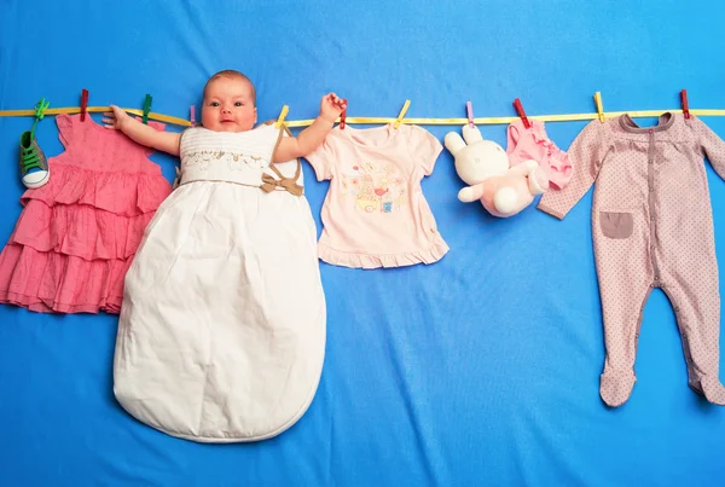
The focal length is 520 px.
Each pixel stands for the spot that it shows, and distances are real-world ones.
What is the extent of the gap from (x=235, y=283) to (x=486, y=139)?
2.40ft

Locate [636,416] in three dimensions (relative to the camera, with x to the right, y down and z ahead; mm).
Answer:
(624, 394, 1188)

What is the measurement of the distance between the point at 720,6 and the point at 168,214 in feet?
5.25

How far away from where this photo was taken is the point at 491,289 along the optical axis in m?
1.26

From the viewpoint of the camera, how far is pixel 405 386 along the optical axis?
1.17 m

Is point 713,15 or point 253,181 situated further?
point 713,15

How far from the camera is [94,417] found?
3.64 ft

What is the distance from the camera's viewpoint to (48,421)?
1.10 metres

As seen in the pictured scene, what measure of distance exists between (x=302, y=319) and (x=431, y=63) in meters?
0.78

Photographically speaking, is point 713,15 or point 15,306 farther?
point 713,15

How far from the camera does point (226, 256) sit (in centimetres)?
115

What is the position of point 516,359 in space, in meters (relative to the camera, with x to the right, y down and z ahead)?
(0.36, 0.27, 1.21)

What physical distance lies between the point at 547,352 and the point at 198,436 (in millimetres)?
800

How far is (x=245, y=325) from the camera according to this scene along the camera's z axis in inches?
44.1

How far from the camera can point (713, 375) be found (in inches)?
47.3

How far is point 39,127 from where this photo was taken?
1.33 m

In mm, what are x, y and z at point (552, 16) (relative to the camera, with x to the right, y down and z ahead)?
(528, -630, 1445)

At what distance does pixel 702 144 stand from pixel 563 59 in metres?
0.42

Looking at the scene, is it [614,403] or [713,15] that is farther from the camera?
[713,15]

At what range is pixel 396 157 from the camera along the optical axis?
1329mm

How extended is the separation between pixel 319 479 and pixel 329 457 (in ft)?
0.15
